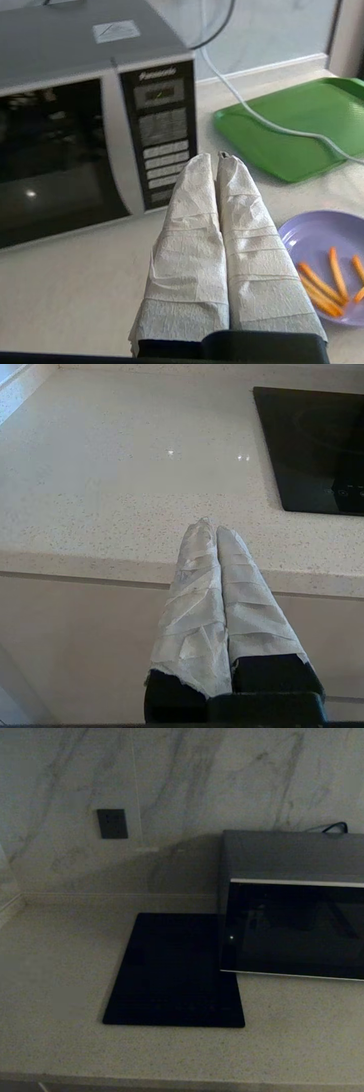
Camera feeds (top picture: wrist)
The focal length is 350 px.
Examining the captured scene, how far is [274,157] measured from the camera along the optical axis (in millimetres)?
723

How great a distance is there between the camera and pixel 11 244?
0.532 m

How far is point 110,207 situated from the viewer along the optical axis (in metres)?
0.536

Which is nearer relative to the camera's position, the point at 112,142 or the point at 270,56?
the point at 112,142

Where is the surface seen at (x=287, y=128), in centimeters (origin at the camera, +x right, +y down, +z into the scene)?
(24.1, -12.2, 79.4)

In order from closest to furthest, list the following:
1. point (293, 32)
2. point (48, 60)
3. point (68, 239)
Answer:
point (48, 60) → point (68, 239) → point (293, 32)

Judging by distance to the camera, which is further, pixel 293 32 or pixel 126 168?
pixel 293 32

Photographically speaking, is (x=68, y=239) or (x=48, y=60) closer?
(x=48, y=60)

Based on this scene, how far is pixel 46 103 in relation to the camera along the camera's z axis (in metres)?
0.406

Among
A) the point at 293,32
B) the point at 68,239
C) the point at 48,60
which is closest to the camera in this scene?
the point at 48,60

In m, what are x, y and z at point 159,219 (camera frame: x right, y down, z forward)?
(-0.039, 0.066, 0.608)

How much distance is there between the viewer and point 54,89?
399 mm

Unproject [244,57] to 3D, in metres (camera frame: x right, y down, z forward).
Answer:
(0.162, -0.321, 0.890)

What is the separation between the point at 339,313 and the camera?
0.455 meters

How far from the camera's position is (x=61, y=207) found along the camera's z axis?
1.672 ft

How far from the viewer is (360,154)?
705mm

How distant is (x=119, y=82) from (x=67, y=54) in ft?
0.314

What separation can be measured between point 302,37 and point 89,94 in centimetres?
71.6

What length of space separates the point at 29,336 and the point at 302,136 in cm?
64.1

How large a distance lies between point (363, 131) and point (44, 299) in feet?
2.359

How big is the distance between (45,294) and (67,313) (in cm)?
5.2

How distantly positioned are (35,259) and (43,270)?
0.095 ft

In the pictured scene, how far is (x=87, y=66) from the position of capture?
1.368 ft
